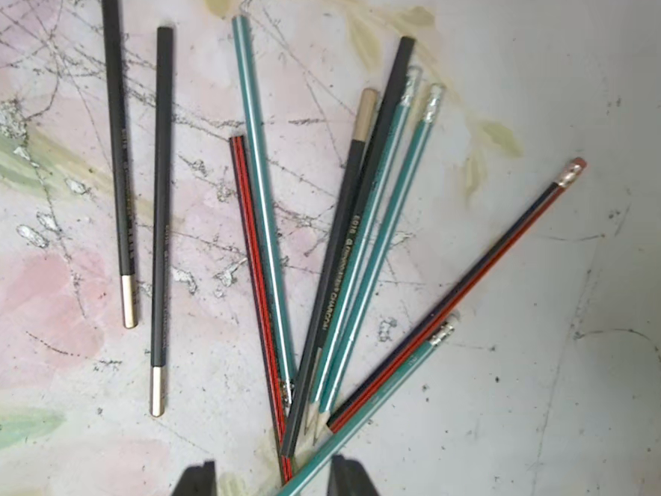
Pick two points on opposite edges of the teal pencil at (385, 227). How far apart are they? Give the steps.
True size: about 16.7 cm
Endpoints: (321, 410), (436, 85)
Apparent size = sqrt((436 - 321)^2 + (410 - 85)^2) = 345 px
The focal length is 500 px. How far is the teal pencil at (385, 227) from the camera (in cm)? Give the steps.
Distance = focal length * true size / apparent size = 500 * 16.7 / 345 = 24.2 cm
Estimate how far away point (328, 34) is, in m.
0.251
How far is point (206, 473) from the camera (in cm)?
8.8
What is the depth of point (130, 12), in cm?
23.7
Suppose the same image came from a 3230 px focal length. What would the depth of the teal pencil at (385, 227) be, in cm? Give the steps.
Distance = focal length * true size / apparent size = 3230 * 16.7 / 345 = 156.4 cm
